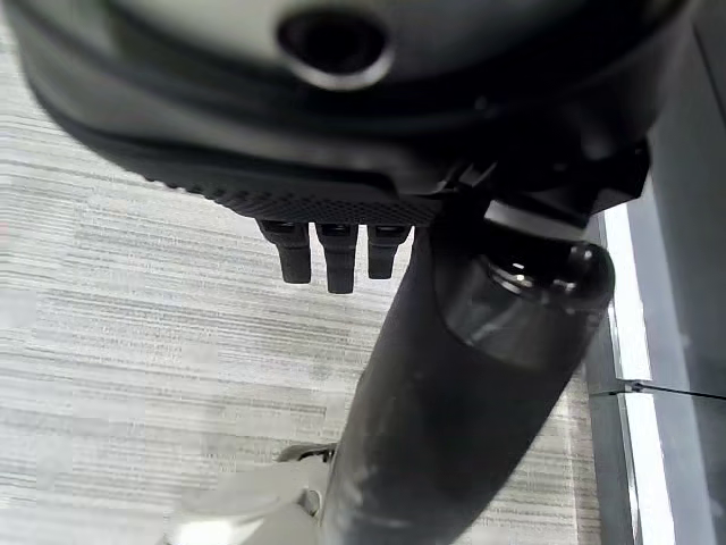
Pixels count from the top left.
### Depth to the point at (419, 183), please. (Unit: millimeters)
71 millimeters

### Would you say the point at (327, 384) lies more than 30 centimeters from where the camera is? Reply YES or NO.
YES

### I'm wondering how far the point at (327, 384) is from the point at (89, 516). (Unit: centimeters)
37 centimeters

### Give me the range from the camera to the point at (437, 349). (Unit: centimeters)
10 centimeters

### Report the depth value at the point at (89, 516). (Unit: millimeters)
471 millimeters

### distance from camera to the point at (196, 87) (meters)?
0.05 meters

